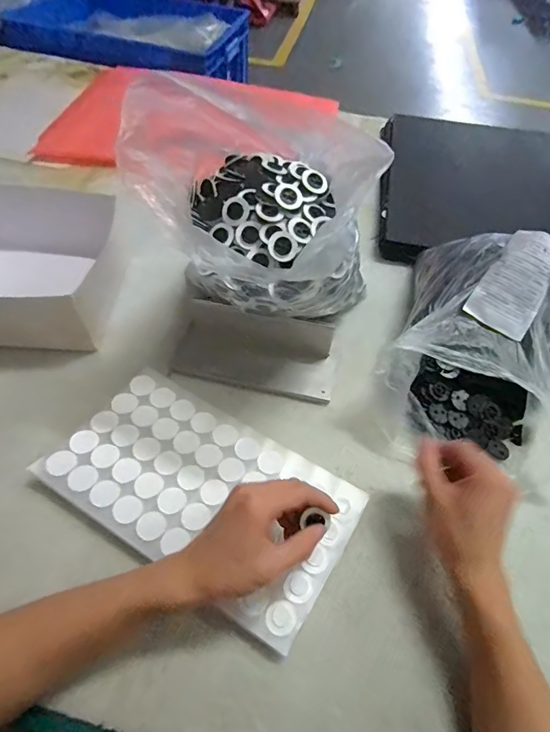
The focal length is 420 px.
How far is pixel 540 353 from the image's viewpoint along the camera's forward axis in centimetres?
45.3

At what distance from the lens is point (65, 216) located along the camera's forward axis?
66.5 cm

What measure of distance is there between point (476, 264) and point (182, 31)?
4.176 feet

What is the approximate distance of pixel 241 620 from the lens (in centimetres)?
35.3

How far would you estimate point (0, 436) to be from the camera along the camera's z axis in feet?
1.560

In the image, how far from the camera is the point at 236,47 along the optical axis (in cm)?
118.3

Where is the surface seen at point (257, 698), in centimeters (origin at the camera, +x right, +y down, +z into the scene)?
(-1.4, 27.2, 33.4)

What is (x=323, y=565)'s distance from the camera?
0.380 metres

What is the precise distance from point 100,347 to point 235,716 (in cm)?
41.9

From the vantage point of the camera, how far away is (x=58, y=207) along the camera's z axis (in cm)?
65.2

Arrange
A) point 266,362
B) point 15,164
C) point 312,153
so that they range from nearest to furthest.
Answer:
point 312,153, point 266,362, point 15,164

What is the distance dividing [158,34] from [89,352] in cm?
121.7

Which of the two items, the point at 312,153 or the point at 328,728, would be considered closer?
the point at 328,728

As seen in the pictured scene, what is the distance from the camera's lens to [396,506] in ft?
1.365

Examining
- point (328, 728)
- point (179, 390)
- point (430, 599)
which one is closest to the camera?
point (328, 728)

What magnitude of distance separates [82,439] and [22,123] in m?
0.927

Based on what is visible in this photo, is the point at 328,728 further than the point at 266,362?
No

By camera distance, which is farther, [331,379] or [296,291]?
[331,379]

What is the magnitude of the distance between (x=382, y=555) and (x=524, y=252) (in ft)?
1.154

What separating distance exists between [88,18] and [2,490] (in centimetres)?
142.6

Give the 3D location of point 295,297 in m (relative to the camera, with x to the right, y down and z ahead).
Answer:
(0.020, -0.064, 0.403)

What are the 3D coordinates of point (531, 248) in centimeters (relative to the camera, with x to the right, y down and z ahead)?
(27.6, -12.6, 44.9)

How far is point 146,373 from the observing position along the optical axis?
0.501 m
